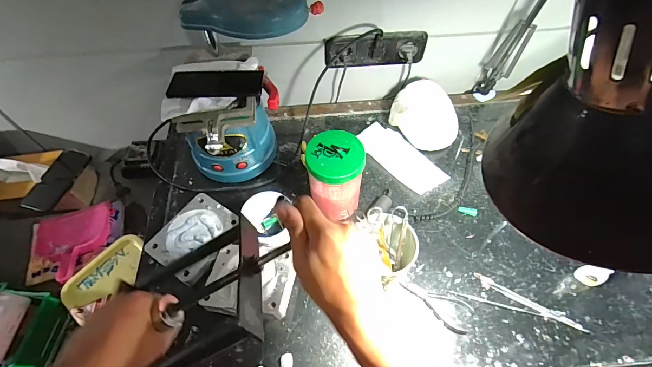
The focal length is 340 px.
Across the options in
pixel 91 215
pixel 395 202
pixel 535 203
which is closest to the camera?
pixel 535 203

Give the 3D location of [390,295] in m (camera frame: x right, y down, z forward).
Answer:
(0.109, 0.191, 0.572)

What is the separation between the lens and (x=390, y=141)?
2.428 feet

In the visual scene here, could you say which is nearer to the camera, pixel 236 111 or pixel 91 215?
pixel 236 111

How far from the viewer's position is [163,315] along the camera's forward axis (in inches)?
14.92

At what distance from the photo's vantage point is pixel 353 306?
31.2 centimetres

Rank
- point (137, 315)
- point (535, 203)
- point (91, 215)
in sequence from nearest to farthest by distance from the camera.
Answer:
point (535, 203) → point (137, 315) → point (91, 215)

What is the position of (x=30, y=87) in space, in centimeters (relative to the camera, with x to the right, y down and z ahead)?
(-70.9, -23.0, 80.5)

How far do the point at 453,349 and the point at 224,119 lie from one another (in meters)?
0.521

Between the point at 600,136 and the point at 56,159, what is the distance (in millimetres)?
1037

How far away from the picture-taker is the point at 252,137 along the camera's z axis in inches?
24.23

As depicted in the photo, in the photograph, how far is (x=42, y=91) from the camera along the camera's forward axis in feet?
2.666

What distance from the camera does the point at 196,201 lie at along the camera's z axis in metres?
0.623

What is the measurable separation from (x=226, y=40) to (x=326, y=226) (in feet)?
1.727

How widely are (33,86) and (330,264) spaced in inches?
35.98

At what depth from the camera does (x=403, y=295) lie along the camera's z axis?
56.9 centimetres

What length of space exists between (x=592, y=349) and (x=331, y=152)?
507 millimetres

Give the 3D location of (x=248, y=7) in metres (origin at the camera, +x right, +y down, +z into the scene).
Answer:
(-0.118, -0.270, 0.515)

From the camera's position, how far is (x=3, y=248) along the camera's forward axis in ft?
2.618

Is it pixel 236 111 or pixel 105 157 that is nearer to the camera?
pixel 236 111

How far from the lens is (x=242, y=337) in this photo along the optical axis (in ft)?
1.738

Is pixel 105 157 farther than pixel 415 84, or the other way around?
pixel 105 157

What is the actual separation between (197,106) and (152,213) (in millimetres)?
244
